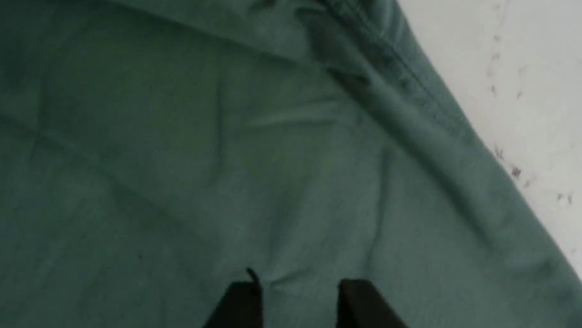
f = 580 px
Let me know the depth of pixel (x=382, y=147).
225 mm.
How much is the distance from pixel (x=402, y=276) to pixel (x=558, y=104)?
Approximately 94 mm.
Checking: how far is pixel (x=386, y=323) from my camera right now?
Depth: 95 mm.
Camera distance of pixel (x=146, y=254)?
215 mm or so.
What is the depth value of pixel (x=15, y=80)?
Roughly 209 mm from the viewpoint.
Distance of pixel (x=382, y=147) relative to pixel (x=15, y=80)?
About 138 mm apart.
